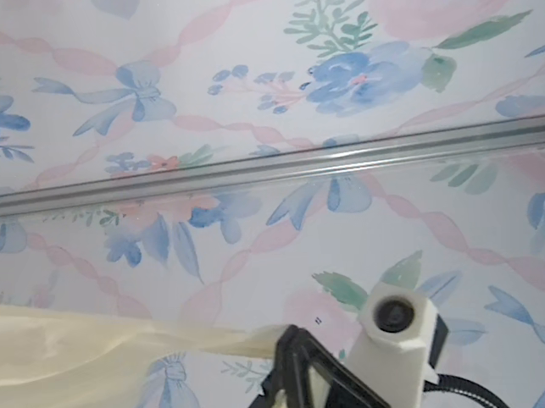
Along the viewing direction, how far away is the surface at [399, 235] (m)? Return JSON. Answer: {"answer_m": 0.960}
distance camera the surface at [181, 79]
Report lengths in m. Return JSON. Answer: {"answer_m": 0.721}
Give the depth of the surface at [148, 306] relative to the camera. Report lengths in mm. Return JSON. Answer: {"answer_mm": 909}
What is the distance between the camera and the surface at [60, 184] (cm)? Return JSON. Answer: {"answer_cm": 92.7}
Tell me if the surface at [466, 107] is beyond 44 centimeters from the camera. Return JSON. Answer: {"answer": true}
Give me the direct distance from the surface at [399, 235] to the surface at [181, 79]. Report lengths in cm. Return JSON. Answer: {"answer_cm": 41.3}
